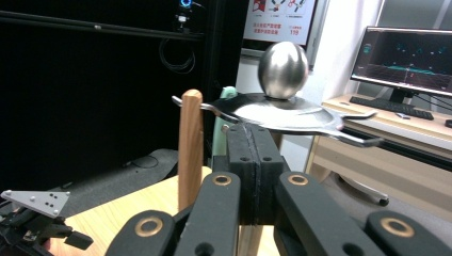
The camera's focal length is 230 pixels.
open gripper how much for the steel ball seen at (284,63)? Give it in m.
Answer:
Looks like 0.030 metres.
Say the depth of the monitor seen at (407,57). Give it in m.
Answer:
1.405 metres from the camera.
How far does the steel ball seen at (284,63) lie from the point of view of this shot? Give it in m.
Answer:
Somewhere near 0.136 metres.
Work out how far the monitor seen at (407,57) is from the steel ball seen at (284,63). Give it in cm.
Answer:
The distance is about 171.2 centimetres.
